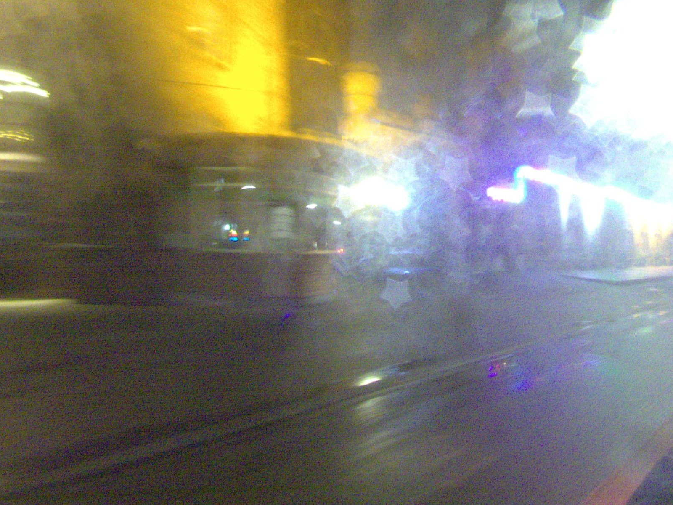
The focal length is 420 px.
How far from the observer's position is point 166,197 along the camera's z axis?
9370 millimetres

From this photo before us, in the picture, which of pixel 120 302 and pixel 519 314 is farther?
pixel 519 314

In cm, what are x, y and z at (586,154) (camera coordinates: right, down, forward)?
(1508, -569, 2484)

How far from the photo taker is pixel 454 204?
18.5 meters

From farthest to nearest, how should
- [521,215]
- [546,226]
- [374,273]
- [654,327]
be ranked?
[546,226] → [521,215] → [374,273] → [654,327]

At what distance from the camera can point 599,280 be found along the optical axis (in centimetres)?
1750

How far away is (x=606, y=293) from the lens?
44.9ft

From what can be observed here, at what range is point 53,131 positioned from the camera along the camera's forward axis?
8.55m

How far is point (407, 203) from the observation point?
36.4 meters

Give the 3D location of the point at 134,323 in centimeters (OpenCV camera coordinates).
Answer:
(-338, 114, 705)

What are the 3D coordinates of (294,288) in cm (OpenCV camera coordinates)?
(-88, 72, 881)

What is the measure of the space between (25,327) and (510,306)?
394 inches

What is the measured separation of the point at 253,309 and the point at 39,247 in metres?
4.47

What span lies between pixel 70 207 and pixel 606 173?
2852 centimetres

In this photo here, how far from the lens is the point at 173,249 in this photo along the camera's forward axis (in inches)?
363

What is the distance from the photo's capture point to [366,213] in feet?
49.6

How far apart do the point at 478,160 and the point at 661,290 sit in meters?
8.45

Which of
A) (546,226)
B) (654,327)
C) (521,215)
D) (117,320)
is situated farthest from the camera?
(546,226)

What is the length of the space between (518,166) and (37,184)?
769 inches

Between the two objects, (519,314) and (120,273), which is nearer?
(120,273)

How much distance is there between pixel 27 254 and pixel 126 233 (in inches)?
78.1

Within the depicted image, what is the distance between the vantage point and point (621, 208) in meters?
27.8

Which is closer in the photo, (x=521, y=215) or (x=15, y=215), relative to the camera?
(x=15, y=215)
